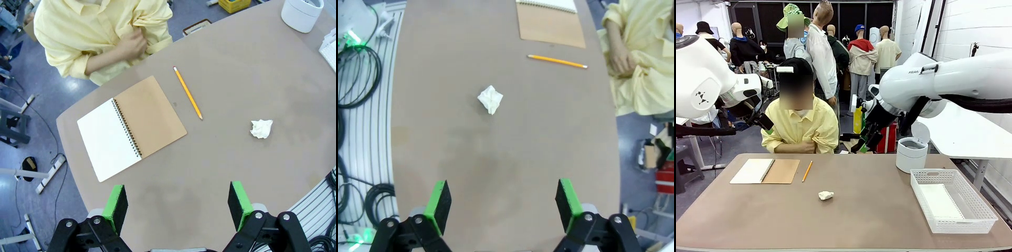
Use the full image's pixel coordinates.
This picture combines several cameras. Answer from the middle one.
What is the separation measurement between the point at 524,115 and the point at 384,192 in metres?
0.458

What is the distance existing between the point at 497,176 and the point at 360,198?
1.502 ft

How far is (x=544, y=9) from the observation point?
0.489 m

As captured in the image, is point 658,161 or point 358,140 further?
point 658,161

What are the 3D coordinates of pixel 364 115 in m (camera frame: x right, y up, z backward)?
(-0.442, 0.048, -0.478)

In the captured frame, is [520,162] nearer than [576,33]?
Yes

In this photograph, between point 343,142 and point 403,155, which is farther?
point 343,142

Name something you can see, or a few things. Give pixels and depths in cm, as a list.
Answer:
- paper ball (491, 99): 40.7 cm

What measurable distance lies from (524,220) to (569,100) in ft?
1.044

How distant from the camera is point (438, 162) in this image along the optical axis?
38.7 cm

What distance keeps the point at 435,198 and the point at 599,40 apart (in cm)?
63.7

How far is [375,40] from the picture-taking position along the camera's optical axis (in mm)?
495

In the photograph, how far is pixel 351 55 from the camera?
0.465 meters

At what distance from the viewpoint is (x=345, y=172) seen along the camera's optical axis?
1.461 feet

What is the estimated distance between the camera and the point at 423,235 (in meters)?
0.076

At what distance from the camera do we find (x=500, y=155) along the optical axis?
417 millimetres

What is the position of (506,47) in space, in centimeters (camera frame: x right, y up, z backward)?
(0.3, 20.9, -44.8)

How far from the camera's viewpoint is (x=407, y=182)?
367mm
